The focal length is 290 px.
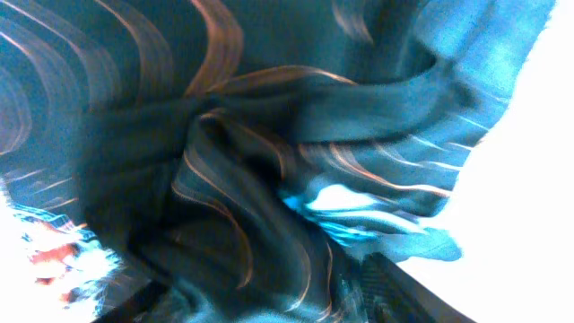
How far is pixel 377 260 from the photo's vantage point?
0.084 metres

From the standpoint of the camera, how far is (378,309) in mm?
80

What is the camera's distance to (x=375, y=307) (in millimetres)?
83
